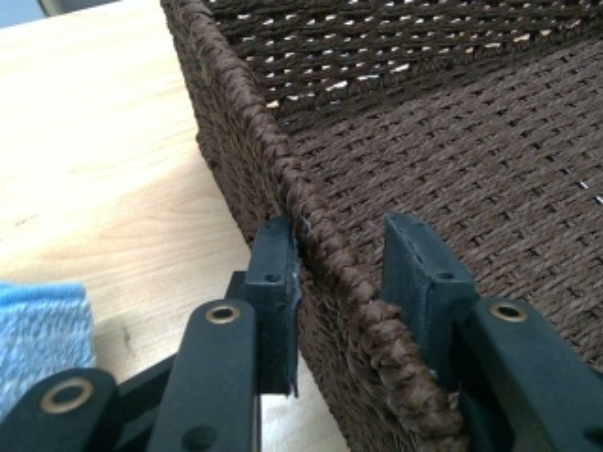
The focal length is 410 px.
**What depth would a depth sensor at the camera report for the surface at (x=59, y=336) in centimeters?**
15.1

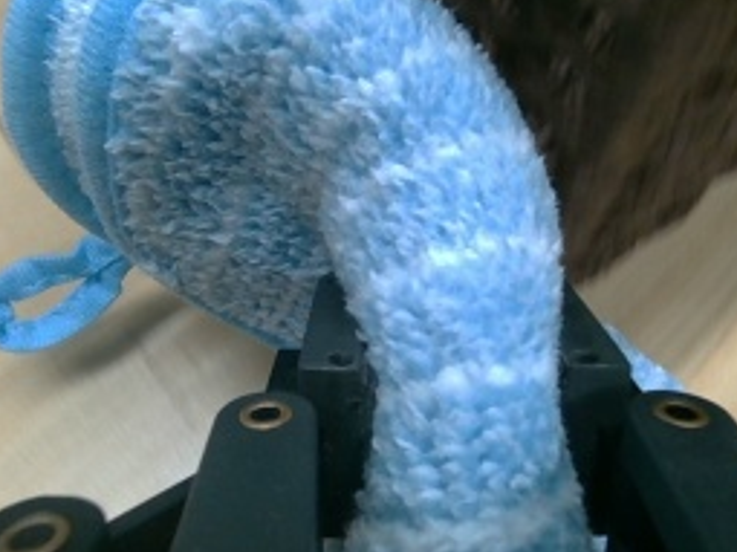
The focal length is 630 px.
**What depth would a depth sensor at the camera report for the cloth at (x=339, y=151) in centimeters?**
7.7

